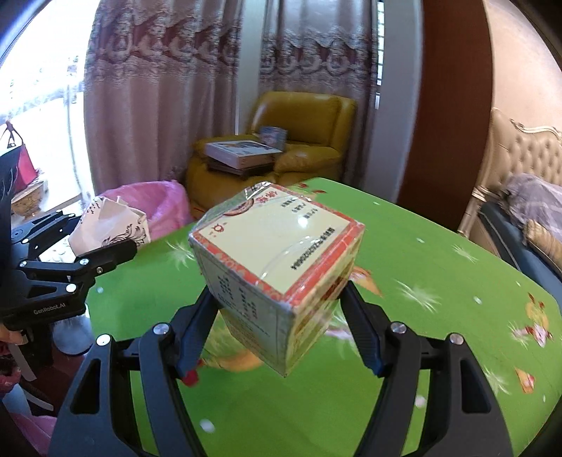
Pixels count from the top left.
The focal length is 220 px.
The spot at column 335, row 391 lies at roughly 14.4 centimetres from the camera.
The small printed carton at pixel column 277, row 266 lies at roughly 6.5 centimetres from the camera.
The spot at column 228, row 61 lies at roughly 123.3 centimetres from the camera.
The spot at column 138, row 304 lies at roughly 20.4 centimetres from the camera.
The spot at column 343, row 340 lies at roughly 18.9 centimetres from the camera.
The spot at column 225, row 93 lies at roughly 138.0 centimetres from the camera.
